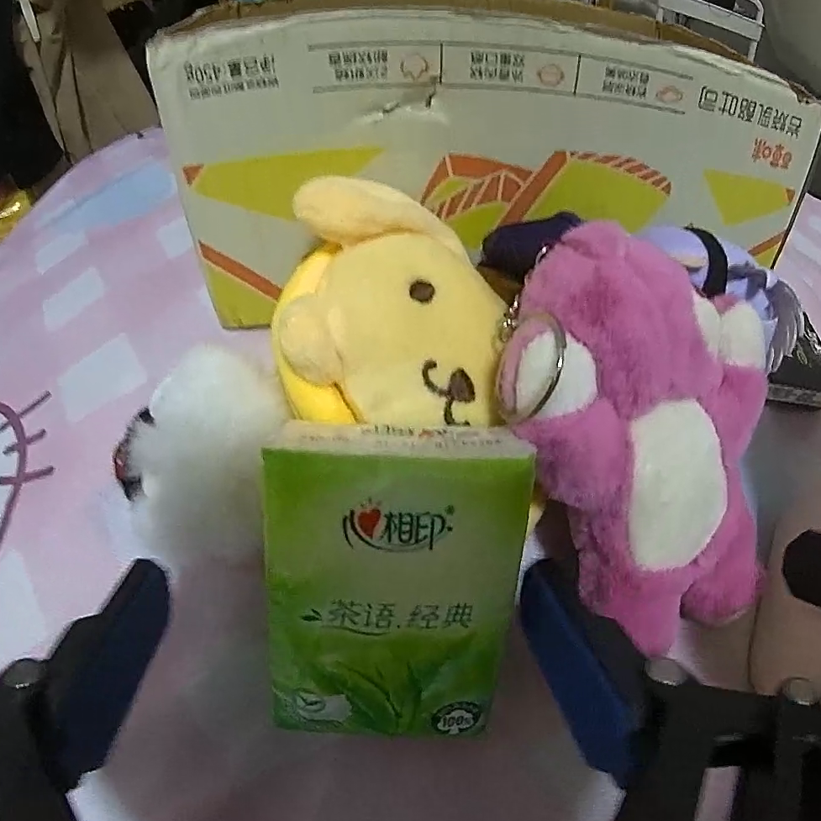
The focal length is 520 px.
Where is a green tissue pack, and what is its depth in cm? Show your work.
Position in the image: (392, 533)
Endpoints: (266, 575), (516, 584)
Apparent span = √((516 − 266)² + (584 − 575)²) = 250 px
Physical span ≈ 4.9 cm
Distance = focal length × physical span ÷ apparent span = 520 × 4.9 ÷ 250 = 10.2 cm
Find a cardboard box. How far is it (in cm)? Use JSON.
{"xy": [503, 108], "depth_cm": 12.4}
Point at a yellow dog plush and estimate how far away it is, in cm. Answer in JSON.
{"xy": [386, 320], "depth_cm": 11.9}
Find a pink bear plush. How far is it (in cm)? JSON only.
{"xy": [648, 419], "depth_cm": 10.0}
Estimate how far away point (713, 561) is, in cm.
10.7
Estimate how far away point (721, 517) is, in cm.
10.6
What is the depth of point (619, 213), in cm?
15.0
